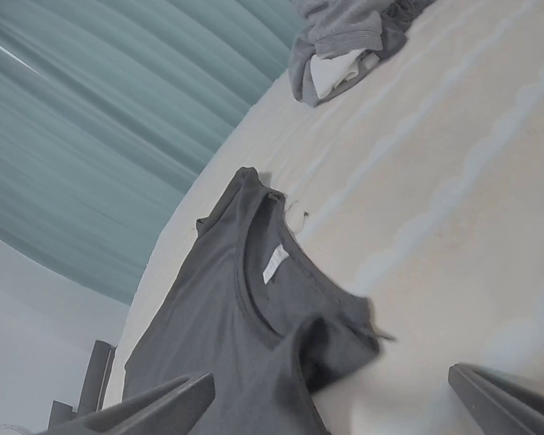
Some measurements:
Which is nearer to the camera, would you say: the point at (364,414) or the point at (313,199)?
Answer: the point at (364,414)
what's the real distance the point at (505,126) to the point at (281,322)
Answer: 18.8 cm
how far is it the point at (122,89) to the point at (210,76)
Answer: 54.4 cm
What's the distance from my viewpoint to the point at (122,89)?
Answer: 136.7 cm
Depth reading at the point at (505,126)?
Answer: 9.6 cm
